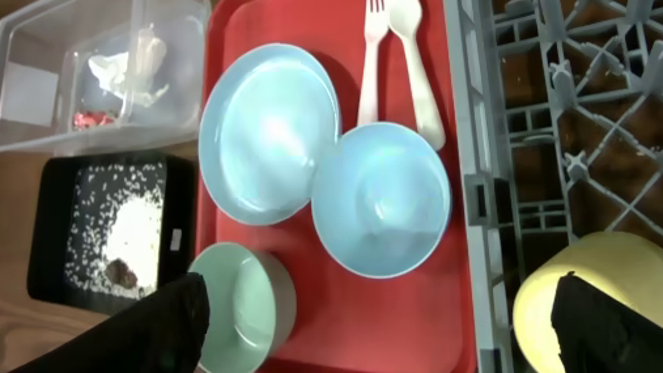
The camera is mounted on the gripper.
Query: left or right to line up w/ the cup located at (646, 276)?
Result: right
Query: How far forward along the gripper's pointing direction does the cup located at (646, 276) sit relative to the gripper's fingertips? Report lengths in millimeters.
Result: roughly 73 millimeters
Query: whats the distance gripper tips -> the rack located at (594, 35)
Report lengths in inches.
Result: roughly 11.5 inches
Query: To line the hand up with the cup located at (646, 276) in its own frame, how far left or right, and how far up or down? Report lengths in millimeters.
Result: 117 millimeters right / 62 millimeters down
